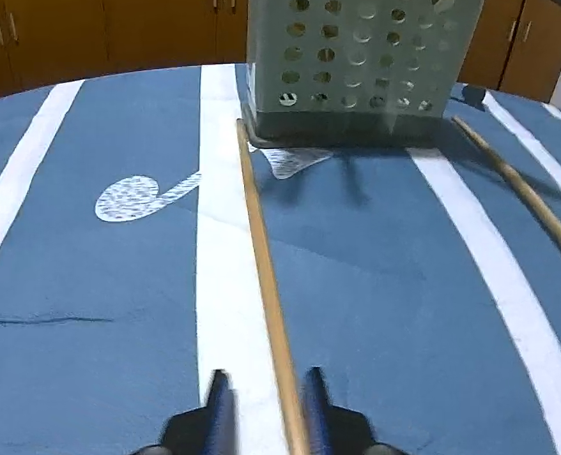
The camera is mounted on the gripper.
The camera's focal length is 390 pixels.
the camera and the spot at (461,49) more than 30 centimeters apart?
Nope.
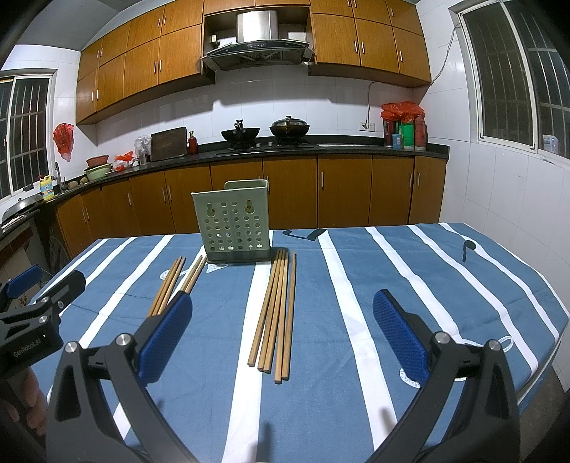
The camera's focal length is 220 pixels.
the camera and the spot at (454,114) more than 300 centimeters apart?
Nope.
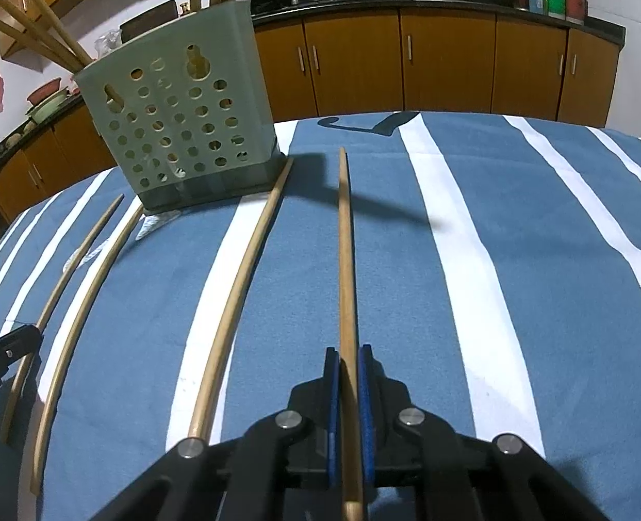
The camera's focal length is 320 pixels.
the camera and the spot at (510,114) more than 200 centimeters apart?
Nope.
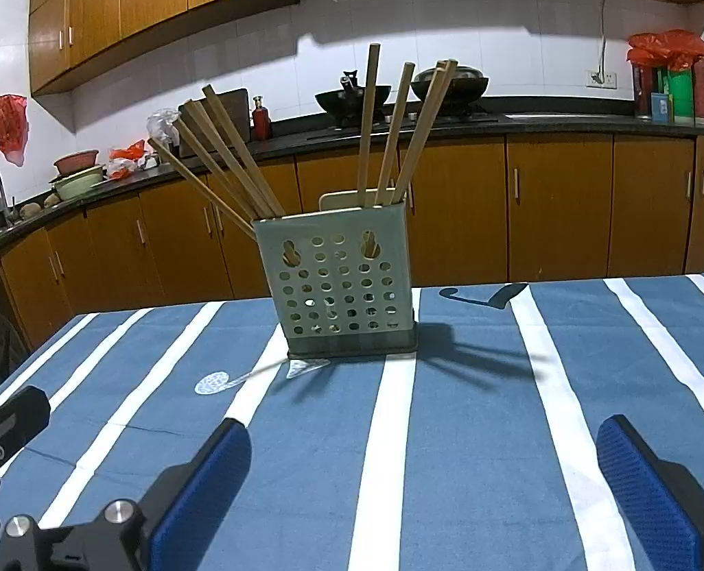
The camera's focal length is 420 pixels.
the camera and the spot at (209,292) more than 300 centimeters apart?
Nope.
